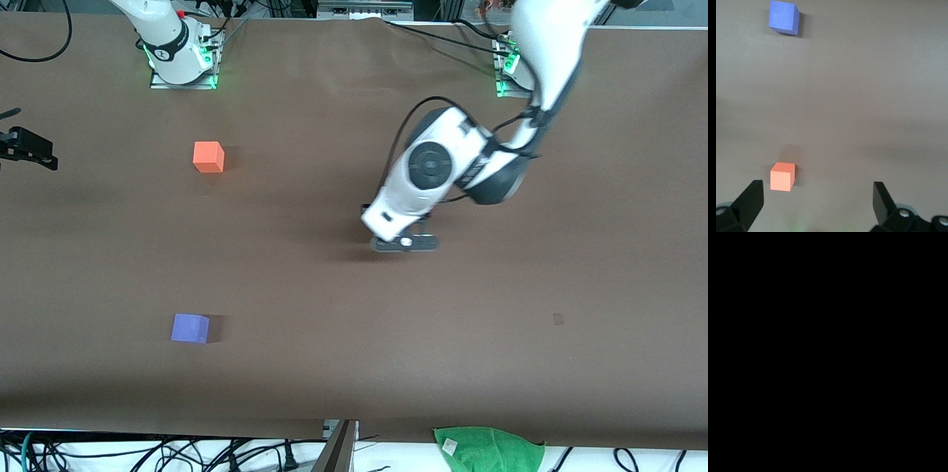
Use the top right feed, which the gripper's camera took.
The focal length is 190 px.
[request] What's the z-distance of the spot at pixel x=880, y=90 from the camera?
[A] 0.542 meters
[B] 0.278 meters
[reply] A
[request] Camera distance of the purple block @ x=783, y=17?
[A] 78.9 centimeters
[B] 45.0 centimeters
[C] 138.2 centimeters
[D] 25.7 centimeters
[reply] B
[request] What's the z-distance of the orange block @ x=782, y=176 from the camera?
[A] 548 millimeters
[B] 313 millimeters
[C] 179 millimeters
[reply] A
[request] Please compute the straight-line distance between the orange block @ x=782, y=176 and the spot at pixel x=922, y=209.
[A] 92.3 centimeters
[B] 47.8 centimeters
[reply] B
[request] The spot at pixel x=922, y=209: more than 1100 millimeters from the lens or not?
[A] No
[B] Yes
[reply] A
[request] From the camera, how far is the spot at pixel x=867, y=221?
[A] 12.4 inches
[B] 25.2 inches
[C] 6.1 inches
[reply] B
